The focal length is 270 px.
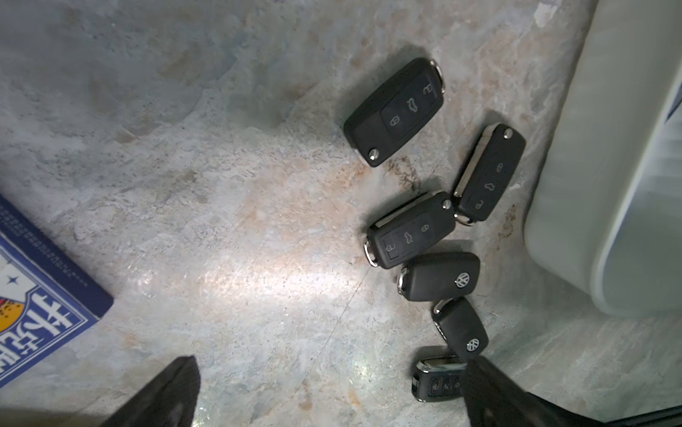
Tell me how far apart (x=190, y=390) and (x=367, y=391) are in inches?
7.31

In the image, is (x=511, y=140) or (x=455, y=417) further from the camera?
(x=455, y=417)

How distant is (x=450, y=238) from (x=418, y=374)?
0.111 meters

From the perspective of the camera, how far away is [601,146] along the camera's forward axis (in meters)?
0.182

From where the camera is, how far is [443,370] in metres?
0.233

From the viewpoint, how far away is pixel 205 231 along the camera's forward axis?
15.6cm

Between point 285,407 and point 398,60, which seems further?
point 285,407

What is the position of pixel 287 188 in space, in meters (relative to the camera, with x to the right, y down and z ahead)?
(-0.034, -0.014, 0.165)

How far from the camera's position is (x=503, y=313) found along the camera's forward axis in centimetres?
26.3

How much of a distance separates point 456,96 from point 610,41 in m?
0.103

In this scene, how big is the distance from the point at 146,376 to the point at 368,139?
0.644ft

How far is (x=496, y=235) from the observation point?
0.764 feet

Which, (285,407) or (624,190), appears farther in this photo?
(285,407)

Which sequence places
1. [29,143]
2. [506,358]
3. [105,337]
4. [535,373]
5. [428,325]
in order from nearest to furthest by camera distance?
[29,143] → [105,337] → [428,325] → [506,358] → [535,373]

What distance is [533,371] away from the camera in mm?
306

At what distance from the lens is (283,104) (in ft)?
0.497

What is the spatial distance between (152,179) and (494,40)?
225 mm

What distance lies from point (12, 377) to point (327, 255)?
172 mm

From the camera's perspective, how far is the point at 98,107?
12.5 centimetres

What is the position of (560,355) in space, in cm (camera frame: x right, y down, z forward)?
(24.5, 14.8, 31.4)

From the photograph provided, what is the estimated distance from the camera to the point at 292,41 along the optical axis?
0.145 meters

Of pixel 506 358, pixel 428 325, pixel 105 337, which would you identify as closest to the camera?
pixel 105 337

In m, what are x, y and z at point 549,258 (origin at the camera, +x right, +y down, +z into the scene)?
(0.159, 0.032, 0.215)
